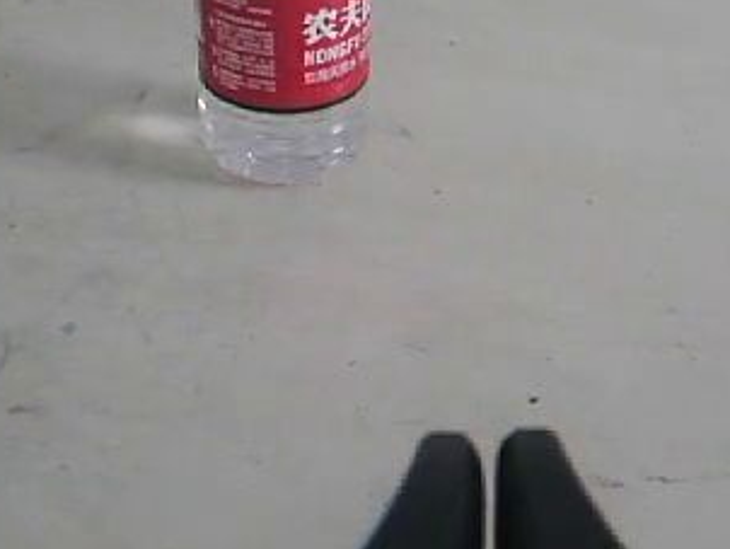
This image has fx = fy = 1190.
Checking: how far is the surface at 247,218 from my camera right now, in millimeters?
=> Around 449 millimeters
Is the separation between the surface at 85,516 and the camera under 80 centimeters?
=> Yes
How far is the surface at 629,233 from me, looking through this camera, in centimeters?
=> Around 44.7 centimeters
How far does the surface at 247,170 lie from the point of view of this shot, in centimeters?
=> Around 46.4 centimeters
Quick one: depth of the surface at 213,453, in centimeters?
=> Around 36.1 centimeters
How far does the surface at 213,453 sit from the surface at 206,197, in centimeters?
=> Around 12.8 centimeters
